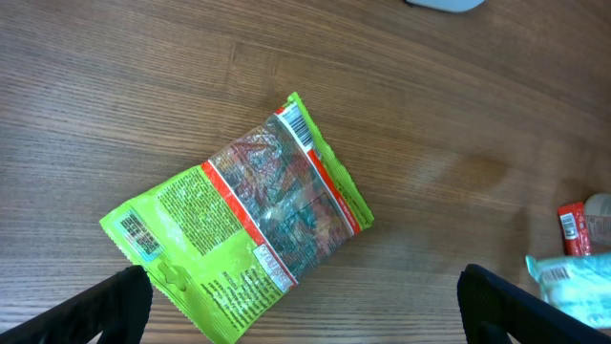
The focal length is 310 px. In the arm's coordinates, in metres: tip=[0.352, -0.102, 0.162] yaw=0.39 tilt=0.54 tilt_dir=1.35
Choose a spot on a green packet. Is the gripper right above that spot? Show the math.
Green packet: at (241, 224)
Going straight down, the gripper lands at: (239, 211)
Offset right in the image: about 0.002 m
Offset up in the image: about -0.011 m
Image right, in the arm's axes = (cos(yaw), sin(yaw)) = (cos(0.39), sin(0.39)) = (0.925, 0.380)
Image up, in the arm's axes = (-sin(yaw), cos(yaw)) = (-0.380, 0.925)
Move = offset right * image right + offset up * image up = 0.002 * (0.925, 0.380) + (-0.011) * (-0.380, 0.925) = (0.006, -0.009) m
Goal = tip + move = (0.352, -0.102) + (0.006, -0.009) = (0.358, -0.111) m
Distance to move = sqrt(0.006^2 + (-0.009)^2) = 0.011 m
Lined up (within 0.02 m)? 0.011 < 0.02, so yes
